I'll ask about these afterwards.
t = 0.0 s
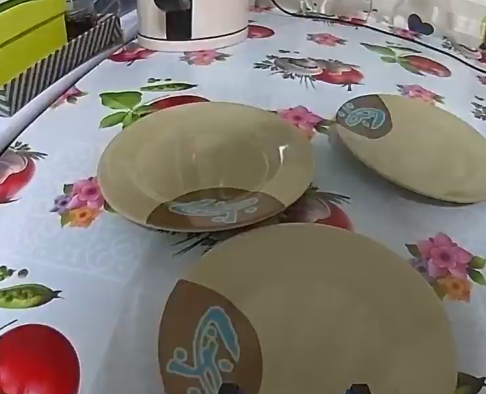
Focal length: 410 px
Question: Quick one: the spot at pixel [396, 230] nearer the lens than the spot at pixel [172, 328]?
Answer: Nope.

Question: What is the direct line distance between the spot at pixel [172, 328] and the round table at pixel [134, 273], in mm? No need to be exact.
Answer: Estimated: 54 millimetres.

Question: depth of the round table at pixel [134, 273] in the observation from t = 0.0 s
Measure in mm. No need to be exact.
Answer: That's 230 millimetres.

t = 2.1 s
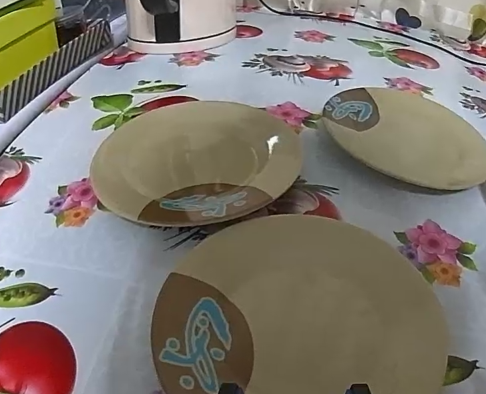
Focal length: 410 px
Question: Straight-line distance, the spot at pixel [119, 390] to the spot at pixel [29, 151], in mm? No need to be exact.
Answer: Estimated: 245 millimetres.

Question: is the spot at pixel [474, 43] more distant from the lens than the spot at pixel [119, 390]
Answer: Yep.

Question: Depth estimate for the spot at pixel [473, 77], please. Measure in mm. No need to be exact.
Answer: Roughly 489 millimetres from the viewpoint.

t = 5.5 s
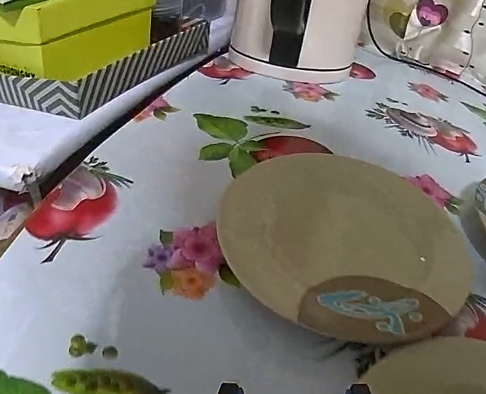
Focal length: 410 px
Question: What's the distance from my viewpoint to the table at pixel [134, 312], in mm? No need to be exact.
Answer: The table at pixel [134, 312] sits about 193 millimetres away.

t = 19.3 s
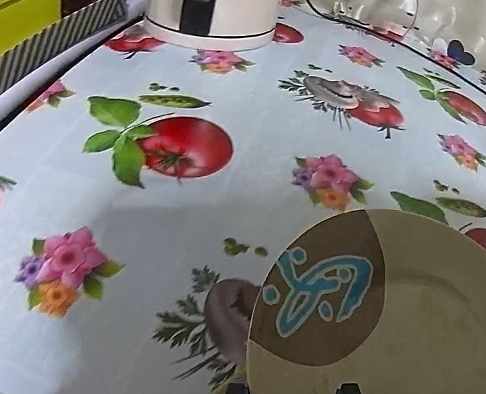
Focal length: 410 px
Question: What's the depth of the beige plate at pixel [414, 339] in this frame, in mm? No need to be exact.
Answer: It's roughly 146 millimetres from the lens.

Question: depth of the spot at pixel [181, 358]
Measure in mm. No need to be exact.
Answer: Maybe 184 millimetres.

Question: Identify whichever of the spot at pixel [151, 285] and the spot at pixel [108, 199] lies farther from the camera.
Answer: The spot at pixel [108, 199] is more distant.

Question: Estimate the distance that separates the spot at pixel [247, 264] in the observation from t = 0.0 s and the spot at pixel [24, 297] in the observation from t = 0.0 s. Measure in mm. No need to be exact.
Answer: The distance is about 136 millimetres.

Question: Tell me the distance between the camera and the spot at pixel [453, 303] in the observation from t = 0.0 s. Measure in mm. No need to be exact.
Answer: That's 215 millimetres.

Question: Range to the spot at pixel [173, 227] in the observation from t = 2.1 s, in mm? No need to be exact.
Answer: 259 millimetres, roughly.

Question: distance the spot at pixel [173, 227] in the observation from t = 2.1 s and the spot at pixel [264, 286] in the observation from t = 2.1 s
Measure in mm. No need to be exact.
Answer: The distance is about 75 millimetres.

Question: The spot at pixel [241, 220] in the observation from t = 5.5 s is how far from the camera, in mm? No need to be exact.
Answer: Roughly 224 millimetres.

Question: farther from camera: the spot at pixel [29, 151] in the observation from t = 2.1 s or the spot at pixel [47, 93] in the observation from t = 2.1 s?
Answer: I think the spot at pixel [47, 93] in the observation from t = 2.1 s.

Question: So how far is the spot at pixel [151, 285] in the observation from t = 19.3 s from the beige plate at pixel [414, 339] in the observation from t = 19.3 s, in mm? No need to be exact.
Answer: Roughly 132 millimetres.

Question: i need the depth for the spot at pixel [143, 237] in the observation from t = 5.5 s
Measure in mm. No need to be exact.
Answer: Looks like 233 millimetres.

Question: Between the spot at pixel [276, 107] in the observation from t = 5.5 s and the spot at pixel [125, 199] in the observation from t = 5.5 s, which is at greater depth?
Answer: It's the spot at pixel [276, 107] in the observation from t = 5.5 s.

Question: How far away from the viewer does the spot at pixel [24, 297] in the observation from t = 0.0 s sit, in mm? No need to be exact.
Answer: I'd say 217 millimetres.

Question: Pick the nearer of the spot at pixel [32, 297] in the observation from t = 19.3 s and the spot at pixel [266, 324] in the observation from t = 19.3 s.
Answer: Closer: the spot at pixel [266, 324] in the observation from t = 19.3 s

